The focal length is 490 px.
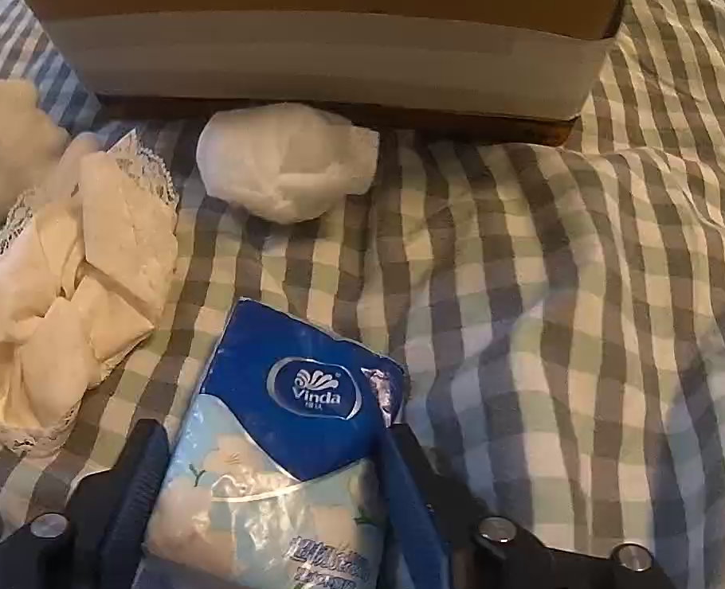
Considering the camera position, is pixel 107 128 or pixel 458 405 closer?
pixel 458 405

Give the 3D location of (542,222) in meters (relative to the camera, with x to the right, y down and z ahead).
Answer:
(0.055, -0.022, 0.142)

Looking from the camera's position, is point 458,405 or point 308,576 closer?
point 308,576

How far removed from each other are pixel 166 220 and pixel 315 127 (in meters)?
0.056

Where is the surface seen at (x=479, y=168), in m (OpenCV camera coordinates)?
(0.043, -0.045, 0.171)

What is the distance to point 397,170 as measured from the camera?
17.6 cm

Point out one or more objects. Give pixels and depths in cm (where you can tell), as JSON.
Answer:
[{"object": "crumpled lace cloth", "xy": [76, 281]}, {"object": "white wad", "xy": [288, 161], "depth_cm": 14.9}]

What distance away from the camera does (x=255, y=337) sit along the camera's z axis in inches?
4.74

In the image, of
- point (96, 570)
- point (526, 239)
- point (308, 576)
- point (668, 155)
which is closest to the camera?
point (96, 570)

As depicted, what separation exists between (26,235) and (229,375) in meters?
0.073

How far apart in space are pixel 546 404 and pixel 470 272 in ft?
0.167

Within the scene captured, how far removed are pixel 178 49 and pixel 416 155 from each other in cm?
9.5

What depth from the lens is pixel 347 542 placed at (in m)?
0.096

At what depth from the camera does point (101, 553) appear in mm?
61

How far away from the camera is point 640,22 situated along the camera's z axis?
194 mm

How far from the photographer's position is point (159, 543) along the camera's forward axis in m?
0.085

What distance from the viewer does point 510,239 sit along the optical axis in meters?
0.141

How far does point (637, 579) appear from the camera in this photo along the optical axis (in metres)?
0.062
